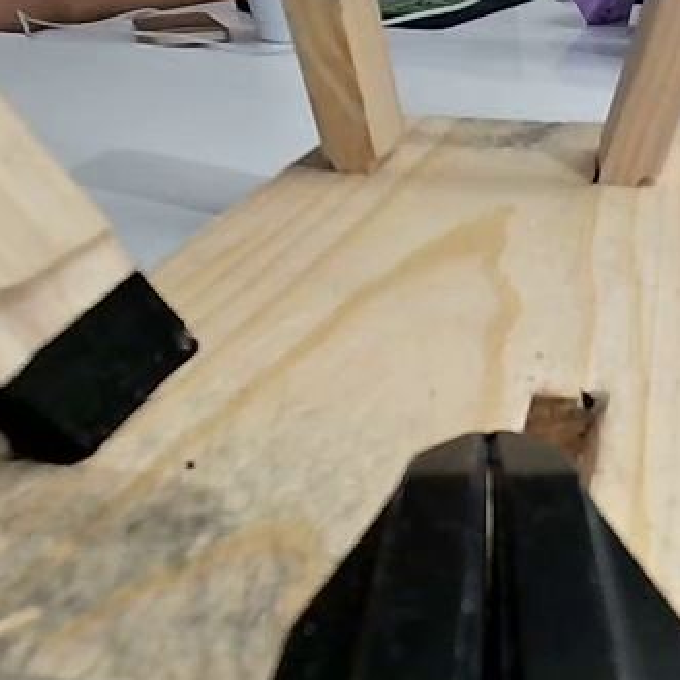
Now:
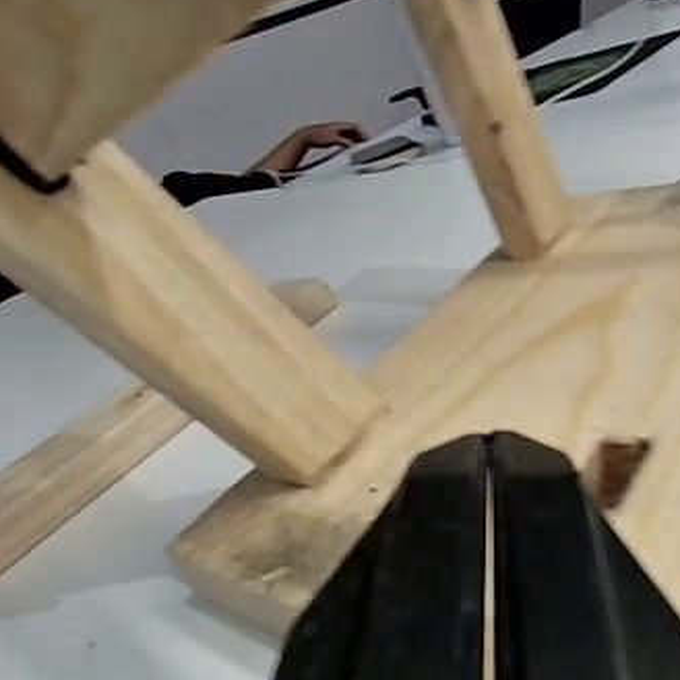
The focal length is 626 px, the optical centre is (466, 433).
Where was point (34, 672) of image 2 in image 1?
out of view
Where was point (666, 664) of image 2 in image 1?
on the gripper
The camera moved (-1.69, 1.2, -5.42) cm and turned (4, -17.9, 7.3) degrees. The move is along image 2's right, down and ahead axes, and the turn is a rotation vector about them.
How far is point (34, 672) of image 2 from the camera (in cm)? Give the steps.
In image 1: out of view, so can't triangulate
Estimated depth: about 17.8 cm
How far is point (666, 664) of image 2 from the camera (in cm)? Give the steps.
In image 1: it moves with the camera, so can't triangulate
Estimated depth: about 6.1 cm
